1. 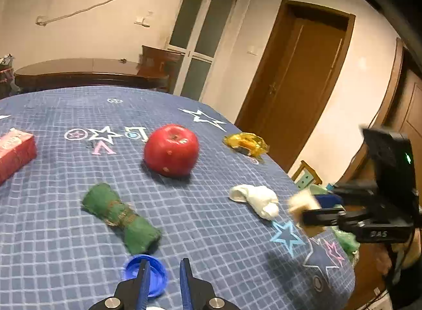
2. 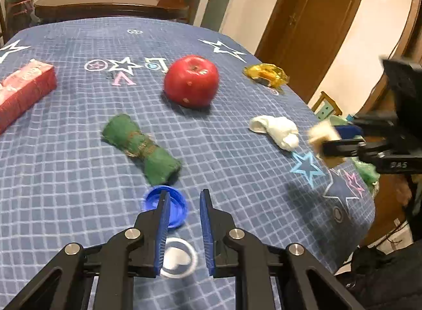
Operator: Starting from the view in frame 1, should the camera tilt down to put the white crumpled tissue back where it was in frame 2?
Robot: yes
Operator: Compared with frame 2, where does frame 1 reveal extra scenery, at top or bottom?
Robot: top
